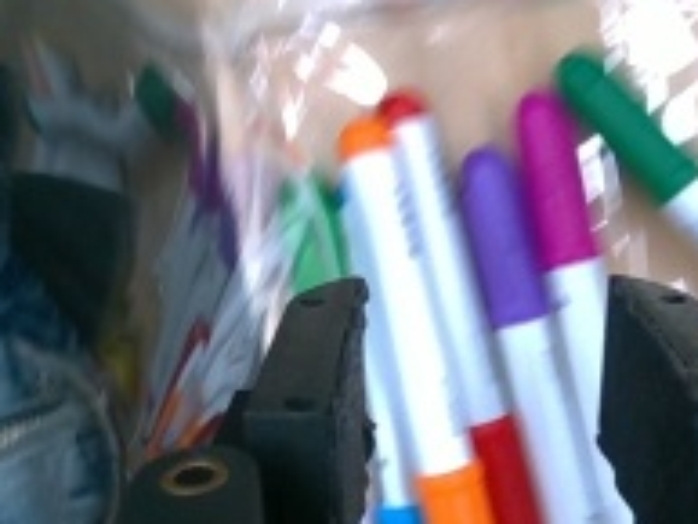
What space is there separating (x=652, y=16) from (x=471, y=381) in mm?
113

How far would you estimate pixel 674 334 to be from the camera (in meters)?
0.09

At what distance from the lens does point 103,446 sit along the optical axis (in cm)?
25.7

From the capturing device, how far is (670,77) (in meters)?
0.21

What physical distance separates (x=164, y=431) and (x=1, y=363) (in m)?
0.06

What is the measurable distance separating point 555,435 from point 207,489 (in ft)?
0.48

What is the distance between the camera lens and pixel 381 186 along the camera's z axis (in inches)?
8.15

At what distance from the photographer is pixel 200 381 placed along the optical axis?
23.2 centimetres

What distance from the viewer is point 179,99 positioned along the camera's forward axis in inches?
9.26

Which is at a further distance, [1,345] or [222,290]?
[1,345]

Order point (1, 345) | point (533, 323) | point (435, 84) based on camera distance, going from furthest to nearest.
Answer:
point (1, 345)
point (435, 84)
point (533, 323)

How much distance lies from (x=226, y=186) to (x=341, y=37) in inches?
2.08

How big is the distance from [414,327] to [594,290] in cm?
4.8

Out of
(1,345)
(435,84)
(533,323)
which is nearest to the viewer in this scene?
(533,323)

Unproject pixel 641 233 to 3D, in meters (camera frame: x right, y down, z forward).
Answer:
(0.081, -0.008, 0.212)

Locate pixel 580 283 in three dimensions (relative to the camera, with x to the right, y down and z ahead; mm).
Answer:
(60, 6, 198)

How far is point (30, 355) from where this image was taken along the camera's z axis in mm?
262

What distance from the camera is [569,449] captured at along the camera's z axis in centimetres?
19.8

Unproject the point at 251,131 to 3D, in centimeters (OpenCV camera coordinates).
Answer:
(-2.7, -3.6, 22.5)

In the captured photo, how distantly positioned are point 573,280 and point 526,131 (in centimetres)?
4.1

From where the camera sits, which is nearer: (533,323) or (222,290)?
(533,323)

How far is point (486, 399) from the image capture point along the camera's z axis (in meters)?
0.20

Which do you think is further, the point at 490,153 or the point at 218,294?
the point at 218,294
